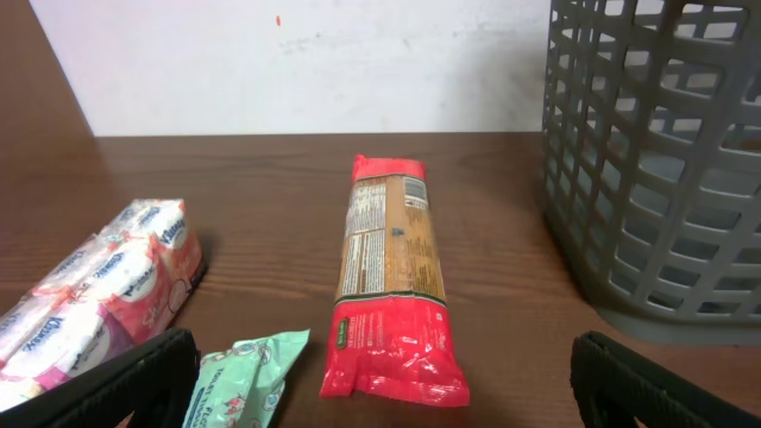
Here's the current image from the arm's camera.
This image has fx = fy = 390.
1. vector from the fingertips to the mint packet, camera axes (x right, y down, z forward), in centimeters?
(-7.7, 6.2, 11.3)
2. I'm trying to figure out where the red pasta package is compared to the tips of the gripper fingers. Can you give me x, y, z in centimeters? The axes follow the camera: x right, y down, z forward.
(0.7, 6.0, 14.9)
